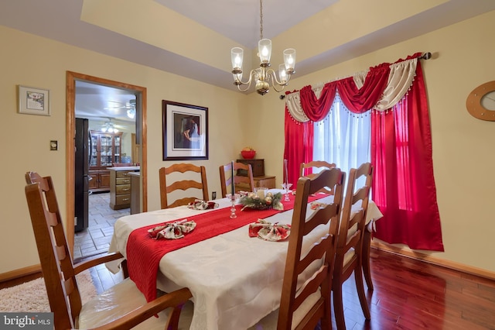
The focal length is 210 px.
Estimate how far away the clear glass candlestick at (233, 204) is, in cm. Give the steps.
Opposite edges: (231, 193), (234, 218)
Physical span: about 16.8 cm
Apparent span = sqrt((234 - 231)^2 + (218 - 193)^2) = 25 px
Depth = focal length * physical span / apparent span = 210 * 16.8 / 25 = 141.1 cm
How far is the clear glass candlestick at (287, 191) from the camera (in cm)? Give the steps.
Opposite edges: (286, 182), (287, 201)
Physical span: about 17.7 cm
Apparent span = sqrt((287 - 286)^2 + (201 - 182)^2) = 19 px
Depth = focal length * physical span / apparent span = 210 * 17.7 / 19 = 195.6 cm
